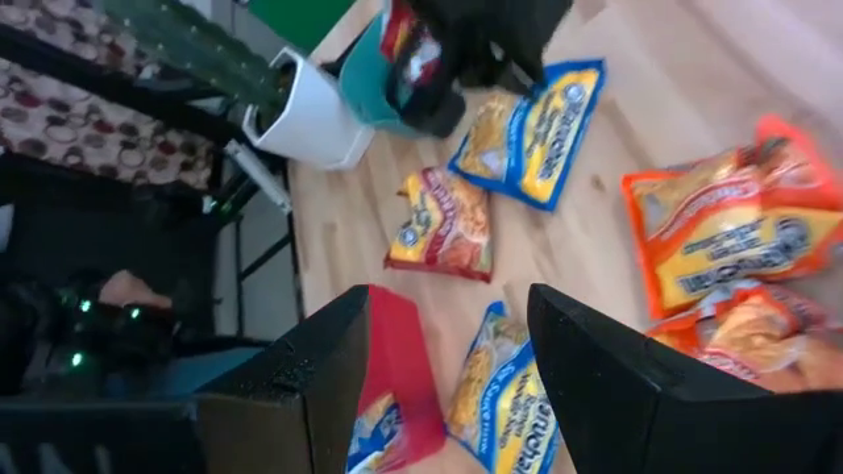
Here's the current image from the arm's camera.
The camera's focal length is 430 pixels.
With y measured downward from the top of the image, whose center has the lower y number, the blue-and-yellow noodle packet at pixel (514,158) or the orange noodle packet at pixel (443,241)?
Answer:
the blue-and-yellow noodle packet
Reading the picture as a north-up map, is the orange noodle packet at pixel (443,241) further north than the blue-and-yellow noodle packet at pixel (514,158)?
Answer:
no
